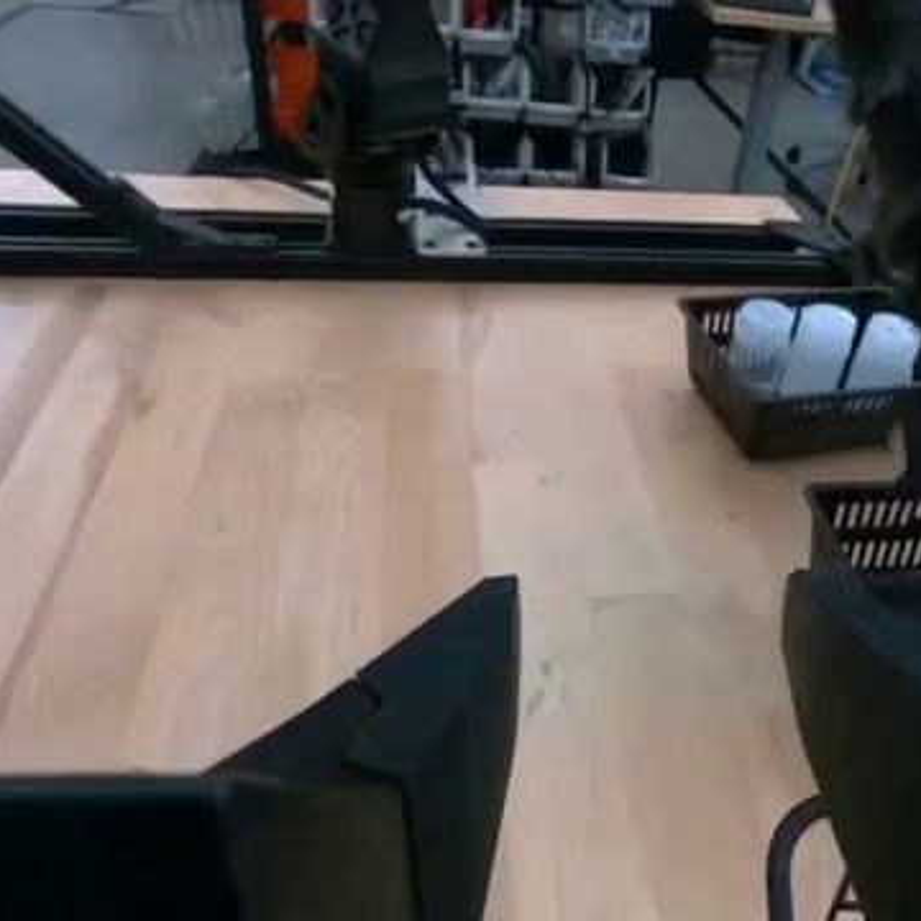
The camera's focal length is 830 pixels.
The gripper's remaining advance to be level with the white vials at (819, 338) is 39 cm.
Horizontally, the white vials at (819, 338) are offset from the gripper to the right.
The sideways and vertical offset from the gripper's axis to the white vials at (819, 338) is 14 cm to the right and 5 cm down.
